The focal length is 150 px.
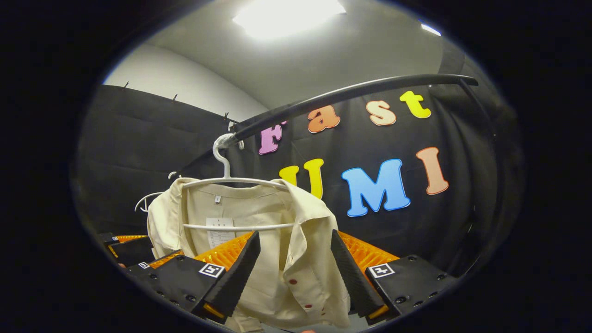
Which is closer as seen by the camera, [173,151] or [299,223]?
[299,223]

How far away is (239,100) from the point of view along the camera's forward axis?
2.308 m

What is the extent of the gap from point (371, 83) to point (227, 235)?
1.092 ft

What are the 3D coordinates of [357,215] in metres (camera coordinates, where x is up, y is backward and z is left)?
(-0.262, -0.678, -0.305)

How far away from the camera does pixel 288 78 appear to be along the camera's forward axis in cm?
209.8

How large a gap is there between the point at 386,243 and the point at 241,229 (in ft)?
2.331

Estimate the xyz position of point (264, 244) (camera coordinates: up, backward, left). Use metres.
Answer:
(-0.147, -0.223, 0.056)

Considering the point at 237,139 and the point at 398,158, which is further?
the point at 398,158

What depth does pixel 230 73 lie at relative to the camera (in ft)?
6.286

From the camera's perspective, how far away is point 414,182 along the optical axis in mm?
593

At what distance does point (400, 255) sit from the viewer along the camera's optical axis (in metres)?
0.504

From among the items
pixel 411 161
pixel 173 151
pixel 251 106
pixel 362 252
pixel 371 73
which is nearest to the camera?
pixel 362 252

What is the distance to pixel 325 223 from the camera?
24.1 cm

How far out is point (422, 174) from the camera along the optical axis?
0.582 meters

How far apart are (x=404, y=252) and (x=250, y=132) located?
0.887 metres

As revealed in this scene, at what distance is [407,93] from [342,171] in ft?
2.911

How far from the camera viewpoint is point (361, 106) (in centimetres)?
86.6

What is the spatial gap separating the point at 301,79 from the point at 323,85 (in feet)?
1.356

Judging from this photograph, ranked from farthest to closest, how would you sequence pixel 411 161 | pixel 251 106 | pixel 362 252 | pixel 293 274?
pixel 251 106 → pixel 411 161 → pixel 293 274 → pixel 362 252

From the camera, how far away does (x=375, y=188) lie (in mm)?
683

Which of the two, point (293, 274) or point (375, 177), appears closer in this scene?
point (293, 274)

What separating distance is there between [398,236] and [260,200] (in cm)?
72.0

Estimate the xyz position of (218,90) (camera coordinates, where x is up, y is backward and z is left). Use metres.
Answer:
(1.556, -1.939, 1.345)
